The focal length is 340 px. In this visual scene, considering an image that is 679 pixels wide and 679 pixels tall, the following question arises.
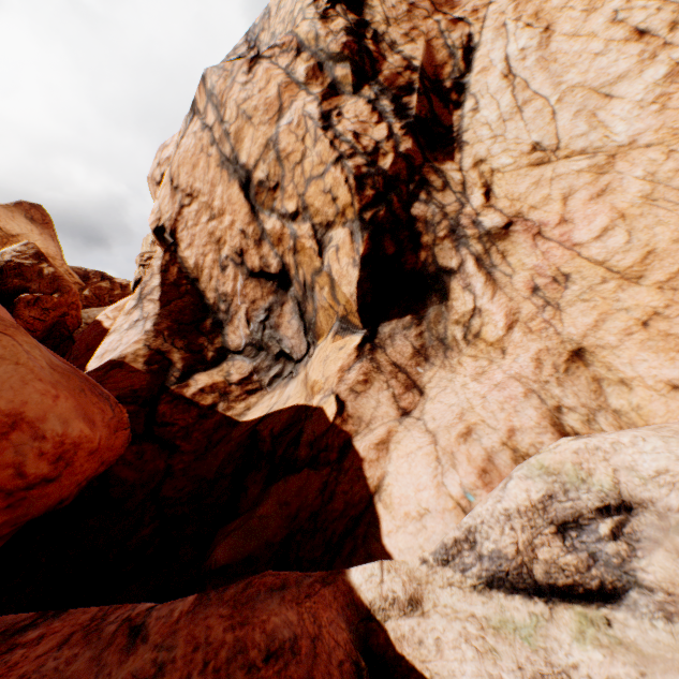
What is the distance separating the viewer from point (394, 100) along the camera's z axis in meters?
12.5

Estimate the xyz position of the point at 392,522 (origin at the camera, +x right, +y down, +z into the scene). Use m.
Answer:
(0.98, 3.45, 6.44)

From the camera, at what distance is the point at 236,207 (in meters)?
14.9

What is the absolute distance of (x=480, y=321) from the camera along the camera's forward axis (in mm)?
9954

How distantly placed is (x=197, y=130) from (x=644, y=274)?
1849 cm

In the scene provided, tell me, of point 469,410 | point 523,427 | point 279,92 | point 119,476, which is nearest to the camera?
point 523,427

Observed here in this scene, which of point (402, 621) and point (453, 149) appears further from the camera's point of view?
point (453, 149)

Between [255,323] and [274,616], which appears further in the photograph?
[255,323]

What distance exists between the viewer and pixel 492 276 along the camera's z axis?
10028 millimetres

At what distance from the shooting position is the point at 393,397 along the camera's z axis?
937cm

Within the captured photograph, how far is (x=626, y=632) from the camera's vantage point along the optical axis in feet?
12.7

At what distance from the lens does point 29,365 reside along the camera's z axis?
5.57 m

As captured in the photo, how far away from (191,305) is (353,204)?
9314mm

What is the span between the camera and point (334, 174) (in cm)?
1163

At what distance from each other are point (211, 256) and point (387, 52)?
11.1 meters

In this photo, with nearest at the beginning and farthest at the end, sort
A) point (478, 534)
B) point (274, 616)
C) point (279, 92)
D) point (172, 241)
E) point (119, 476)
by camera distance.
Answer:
point (274, 616), point (478, 534), point (119, 476), point (279, 92), point (172, 241)

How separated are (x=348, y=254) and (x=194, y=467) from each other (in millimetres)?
8400

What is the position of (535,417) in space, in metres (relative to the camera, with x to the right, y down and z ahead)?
(4.16, 1.66, 7.29)

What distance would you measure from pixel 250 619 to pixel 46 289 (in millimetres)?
43910

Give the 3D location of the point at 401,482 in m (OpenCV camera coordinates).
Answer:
(1.27, 2.92, 7.02)

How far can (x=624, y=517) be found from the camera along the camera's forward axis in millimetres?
4073

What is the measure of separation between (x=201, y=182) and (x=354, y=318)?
1094 cm

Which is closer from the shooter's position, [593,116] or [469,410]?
[469,410]
